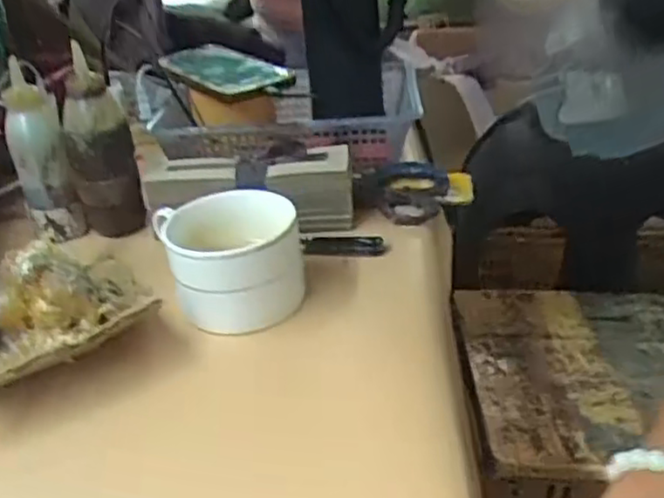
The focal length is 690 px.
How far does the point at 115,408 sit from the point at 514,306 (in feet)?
1.482

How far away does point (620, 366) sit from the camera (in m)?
0.634

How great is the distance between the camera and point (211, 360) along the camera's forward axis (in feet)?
1.396

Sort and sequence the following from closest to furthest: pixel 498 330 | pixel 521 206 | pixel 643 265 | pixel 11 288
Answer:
pixel 11 288, pixel 498 330, pixel 521 206, pixel 643 265

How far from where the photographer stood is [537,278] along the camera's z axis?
1.005 meters

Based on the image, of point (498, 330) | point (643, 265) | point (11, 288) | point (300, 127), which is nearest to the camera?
point (11, 288)

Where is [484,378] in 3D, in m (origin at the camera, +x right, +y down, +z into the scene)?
(0.134, 0.115, 0.616)

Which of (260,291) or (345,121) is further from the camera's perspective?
(345,121)

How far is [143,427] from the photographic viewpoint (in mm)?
403

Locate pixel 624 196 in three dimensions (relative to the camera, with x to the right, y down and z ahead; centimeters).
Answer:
(37.2, -6.7, 89.7)

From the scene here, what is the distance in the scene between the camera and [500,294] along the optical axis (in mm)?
728

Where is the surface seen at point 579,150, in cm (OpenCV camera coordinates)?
(29.1, -11.6, 82.5)

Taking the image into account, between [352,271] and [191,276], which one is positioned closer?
[191,276]

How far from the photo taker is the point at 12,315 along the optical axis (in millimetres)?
384

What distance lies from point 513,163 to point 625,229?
0.223 metres

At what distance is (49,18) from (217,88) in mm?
304

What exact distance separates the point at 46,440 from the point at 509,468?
32.9 centimetres

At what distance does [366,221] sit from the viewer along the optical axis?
545 mm

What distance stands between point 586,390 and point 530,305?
136 mm

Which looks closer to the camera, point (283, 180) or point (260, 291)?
point (260, 291)

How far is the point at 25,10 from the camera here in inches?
30.55

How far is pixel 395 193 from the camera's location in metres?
0.566

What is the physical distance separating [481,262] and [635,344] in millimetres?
329
